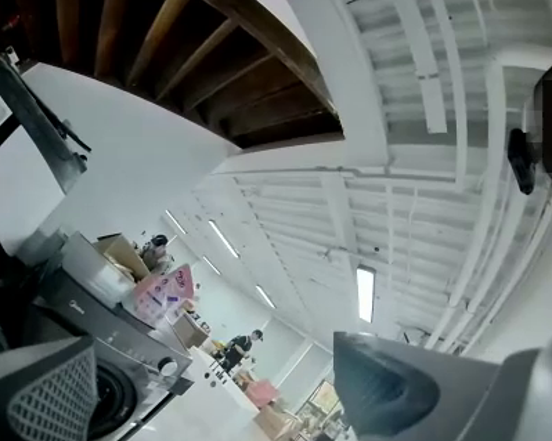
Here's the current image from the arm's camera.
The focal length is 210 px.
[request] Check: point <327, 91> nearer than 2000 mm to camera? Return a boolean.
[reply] true
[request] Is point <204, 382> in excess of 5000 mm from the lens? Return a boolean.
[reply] false
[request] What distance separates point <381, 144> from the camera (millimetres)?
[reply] 1305 mm
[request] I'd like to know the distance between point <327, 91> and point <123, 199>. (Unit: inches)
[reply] 70.3 in
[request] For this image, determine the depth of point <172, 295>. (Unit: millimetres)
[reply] 637 mm
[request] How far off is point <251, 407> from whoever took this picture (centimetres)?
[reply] 240.2 cm
